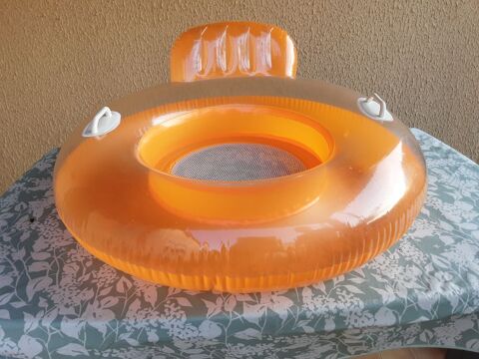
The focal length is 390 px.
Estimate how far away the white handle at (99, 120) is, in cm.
90.3
